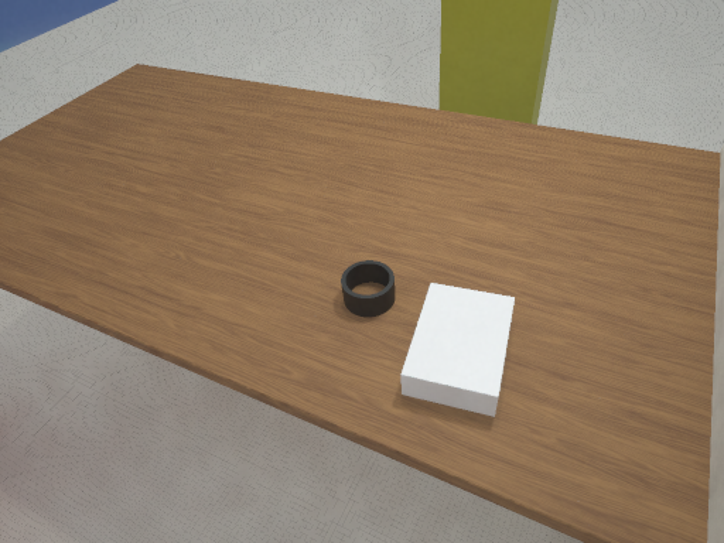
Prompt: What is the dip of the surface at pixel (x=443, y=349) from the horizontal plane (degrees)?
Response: 0

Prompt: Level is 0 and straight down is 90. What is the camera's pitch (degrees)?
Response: 44

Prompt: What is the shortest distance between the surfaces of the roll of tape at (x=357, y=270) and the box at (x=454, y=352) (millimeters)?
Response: 61

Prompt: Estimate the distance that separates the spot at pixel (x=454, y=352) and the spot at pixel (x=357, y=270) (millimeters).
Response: 248

